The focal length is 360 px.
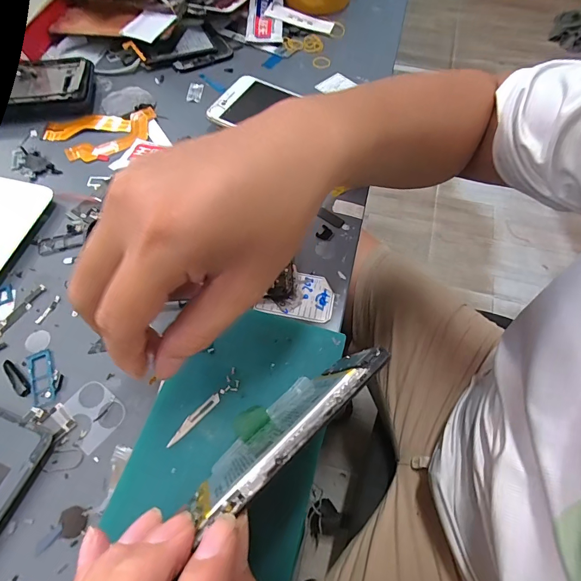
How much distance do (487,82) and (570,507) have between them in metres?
0.33

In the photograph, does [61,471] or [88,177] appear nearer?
[61,471]

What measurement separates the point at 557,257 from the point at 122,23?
4.272 ft

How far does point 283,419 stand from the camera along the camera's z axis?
217 mm

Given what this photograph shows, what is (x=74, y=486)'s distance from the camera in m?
0.22

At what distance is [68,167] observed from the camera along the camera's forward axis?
34.6 cm

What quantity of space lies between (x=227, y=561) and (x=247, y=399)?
0.11 m

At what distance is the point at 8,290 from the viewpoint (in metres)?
0.28

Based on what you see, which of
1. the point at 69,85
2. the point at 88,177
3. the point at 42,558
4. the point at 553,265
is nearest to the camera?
the point at 42,558

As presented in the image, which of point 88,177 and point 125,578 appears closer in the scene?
point 125,578

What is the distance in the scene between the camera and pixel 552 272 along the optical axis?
1.12m

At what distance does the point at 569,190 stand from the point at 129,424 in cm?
35.0

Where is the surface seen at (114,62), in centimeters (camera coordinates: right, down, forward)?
(-21.0, -27.3, 43.3)

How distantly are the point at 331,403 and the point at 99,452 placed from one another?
16.2 centimetres

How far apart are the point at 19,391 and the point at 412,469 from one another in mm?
427

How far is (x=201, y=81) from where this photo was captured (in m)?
0.41

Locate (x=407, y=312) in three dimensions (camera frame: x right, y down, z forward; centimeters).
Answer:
(16.6, 3.1, 51.6)

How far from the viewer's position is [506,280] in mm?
1119

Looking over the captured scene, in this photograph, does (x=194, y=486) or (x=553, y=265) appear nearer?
(x=194, y=486)

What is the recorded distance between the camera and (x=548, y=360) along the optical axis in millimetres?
285

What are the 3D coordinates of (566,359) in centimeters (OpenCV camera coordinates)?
(20.7, 5.2, 27.2)

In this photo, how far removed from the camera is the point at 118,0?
1.454 feet

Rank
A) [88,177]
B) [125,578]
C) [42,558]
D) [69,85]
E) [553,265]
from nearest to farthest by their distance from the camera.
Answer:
[125,578], [42,558], [88,177], [69,85], [553,265]
